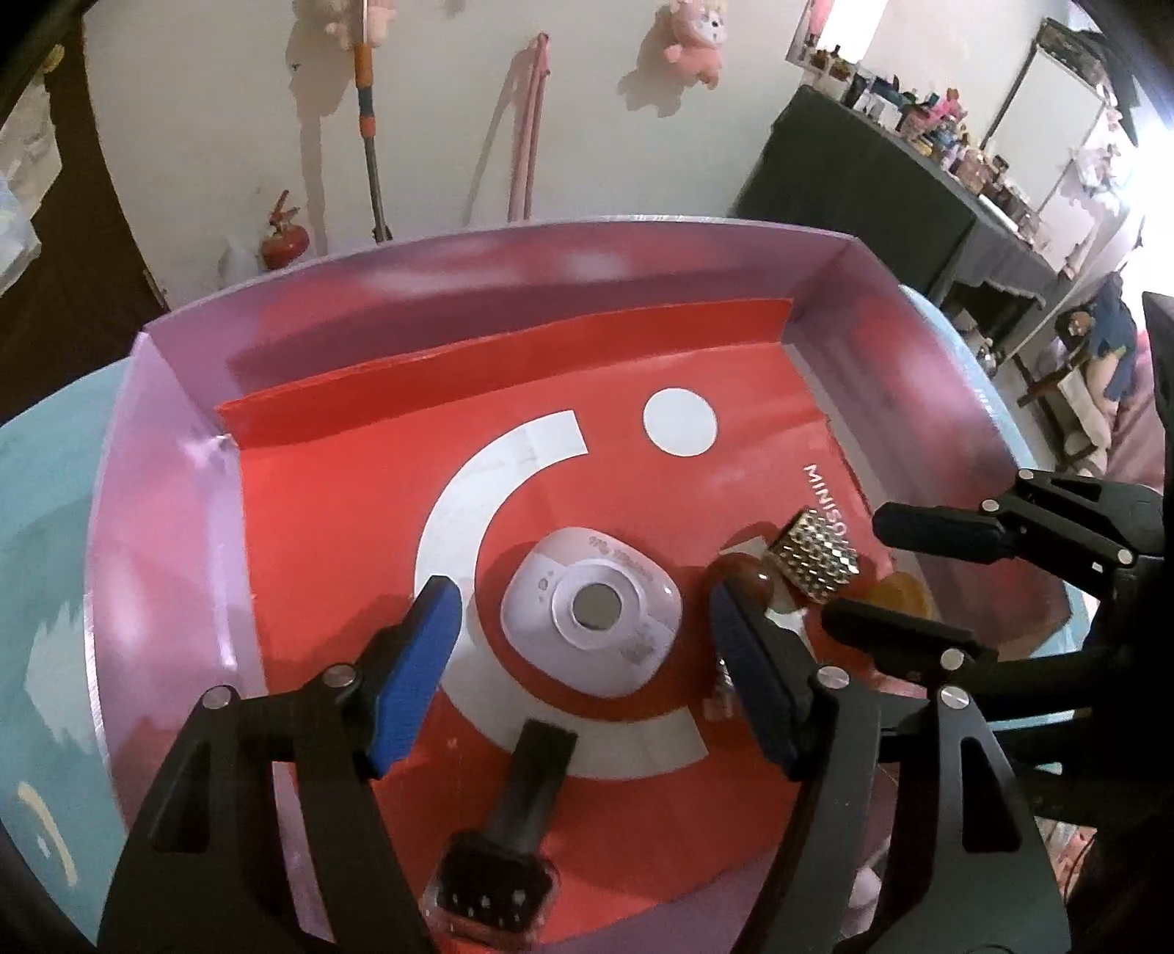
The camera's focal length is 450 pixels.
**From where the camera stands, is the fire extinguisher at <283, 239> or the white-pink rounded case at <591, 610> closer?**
the white-pink rounded case

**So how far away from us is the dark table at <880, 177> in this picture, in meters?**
It's about 0.765 m away.

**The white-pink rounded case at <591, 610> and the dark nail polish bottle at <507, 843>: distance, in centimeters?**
It's about 7.3 cm.

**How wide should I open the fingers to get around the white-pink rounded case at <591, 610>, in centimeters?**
I'd put it at 5.0 cm.

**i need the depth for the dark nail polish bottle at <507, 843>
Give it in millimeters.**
Estimated at 90 mm.

